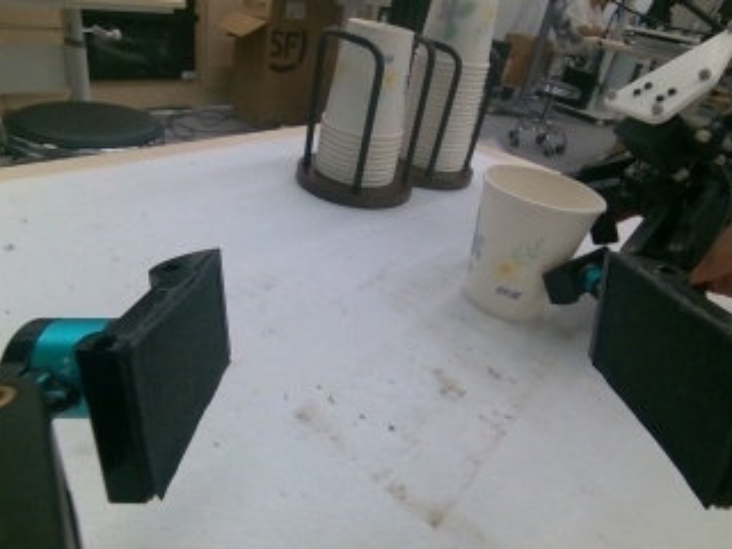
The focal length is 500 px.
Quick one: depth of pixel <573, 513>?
200 millimetres

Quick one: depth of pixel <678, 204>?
286 millimetres

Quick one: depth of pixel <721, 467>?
69 millimetres

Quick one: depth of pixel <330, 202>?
421 millimetres

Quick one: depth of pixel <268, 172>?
453 millimetres

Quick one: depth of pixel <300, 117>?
2781 millimetres

